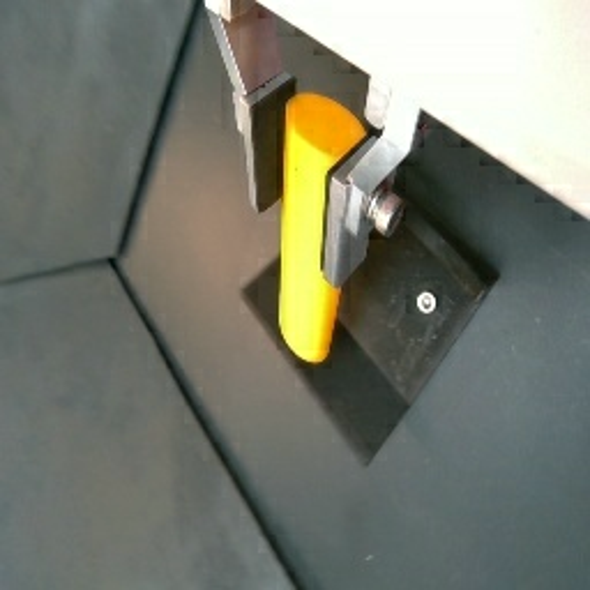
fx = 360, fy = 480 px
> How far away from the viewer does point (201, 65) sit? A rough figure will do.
It's about 31 cm away.
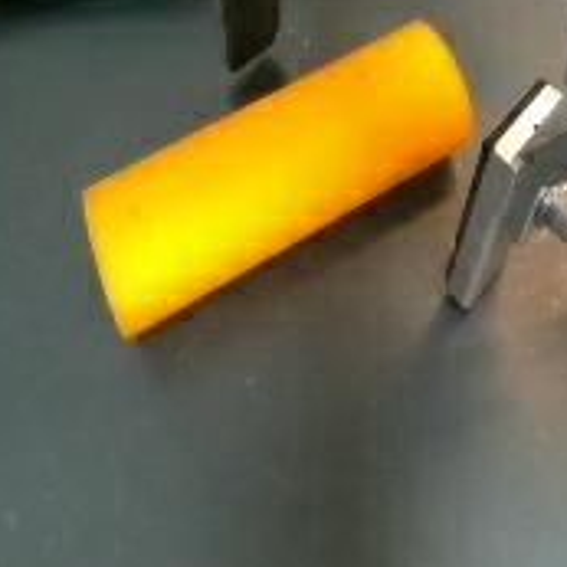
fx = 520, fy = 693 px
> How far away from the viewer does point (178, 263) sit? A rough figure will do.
It's about 12 cm away.
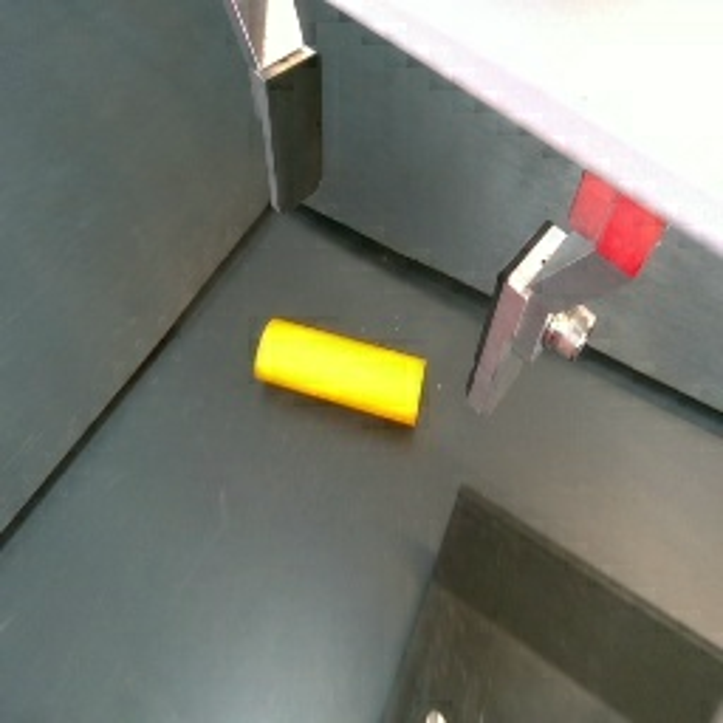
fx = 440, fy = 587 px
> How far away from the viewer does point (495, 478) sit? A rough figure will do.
It's about 25 cm away.
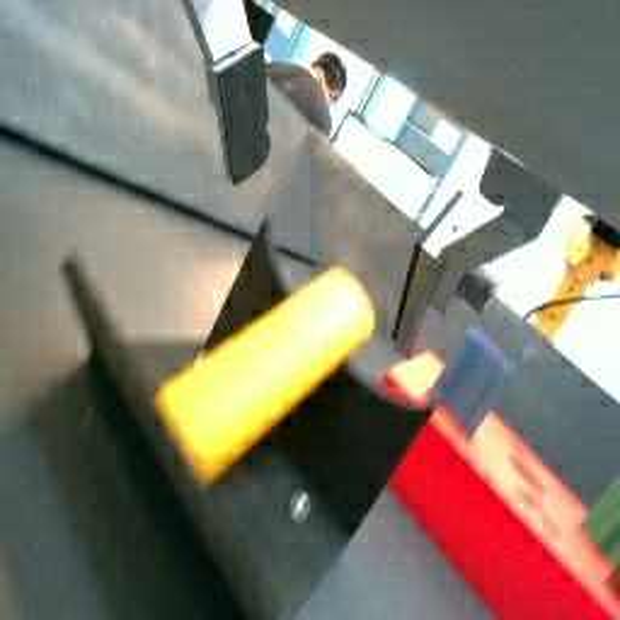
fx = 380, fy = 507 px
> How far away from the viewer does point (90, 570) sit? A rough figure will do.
It's about 11 cm away.
